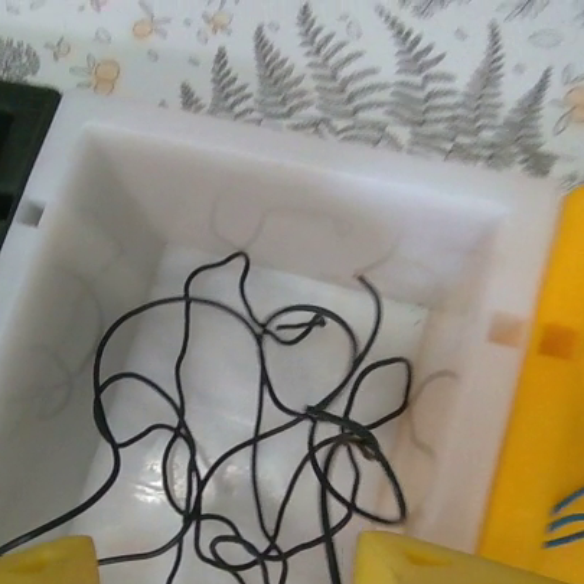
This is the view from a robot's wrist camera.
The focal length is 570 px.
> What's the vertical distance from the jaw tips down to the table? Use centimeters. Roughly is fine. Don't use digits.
ten centimetres
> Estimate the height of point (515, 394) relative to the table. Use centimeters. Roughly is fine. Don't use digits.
eight centimetres
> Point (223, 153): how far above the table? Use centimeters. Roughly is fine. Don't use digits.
eight centimetres
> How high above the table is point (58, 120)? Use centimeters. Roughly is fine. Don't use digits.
eight centimetres
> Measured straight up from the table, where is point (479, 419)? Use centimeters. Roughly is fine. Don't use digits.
eight centimetres
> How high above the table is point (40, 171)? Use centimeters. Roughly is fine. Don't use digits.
eight centimetres
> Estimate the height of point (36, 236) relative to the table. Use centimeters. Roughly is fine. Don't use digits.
eight centimetres
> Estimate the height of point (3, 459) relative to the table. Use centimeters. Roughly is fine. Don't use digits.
six centimetres
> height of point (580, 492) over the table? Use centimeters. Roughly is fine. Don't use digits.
zero centimetres
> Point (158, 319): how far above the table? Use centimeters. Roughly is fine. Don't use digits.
zero centimetres
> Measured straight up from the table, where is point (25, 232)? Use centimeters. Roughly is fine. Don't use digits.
eight centimetres
